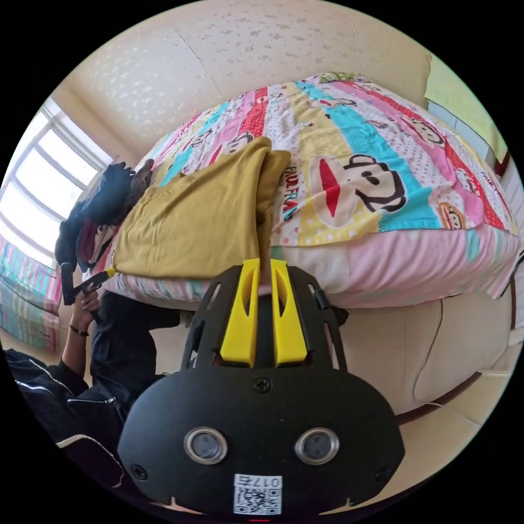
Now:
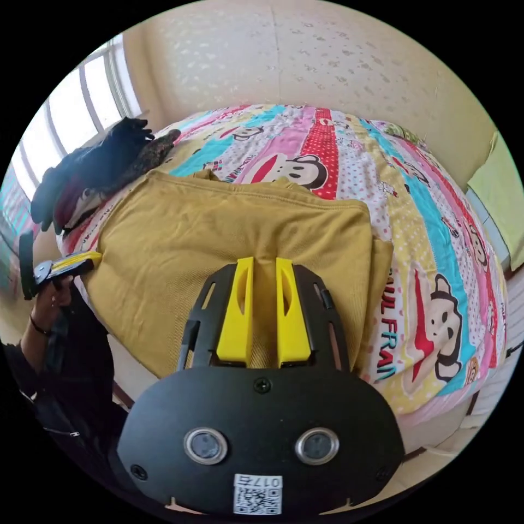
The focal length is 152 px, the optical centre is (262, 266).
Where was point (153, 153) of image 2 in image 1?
[140, 181]
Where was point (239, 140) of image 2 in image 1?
[196, 146]
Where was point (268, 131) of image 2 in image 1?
[215, 130]
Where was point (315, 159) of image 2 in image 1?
[246, 133]
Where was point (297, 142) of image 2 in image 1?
[235, 128]
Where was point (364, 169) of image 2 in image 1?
[282, 121]
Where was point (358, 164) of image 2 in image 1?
[278, 120]
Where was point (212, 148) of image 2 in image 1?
[179, 160]
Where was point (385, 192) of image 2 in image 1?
[299, 127]
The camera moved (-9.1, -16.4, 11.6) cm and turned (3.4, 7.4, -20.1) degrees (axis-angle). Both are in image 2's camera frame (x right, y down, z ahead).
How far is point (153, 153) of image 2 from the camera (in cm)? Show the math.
Match in image 1: (140, 181)
Lens distortion: too large to triangulate
Depth by eye ~ 37.1 cm
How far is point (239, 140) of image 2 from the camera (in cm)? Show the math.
Match in image 1: (196, 146)
Lens distortion: too large to triangulate
Depth by eye ~ 43.5 cm
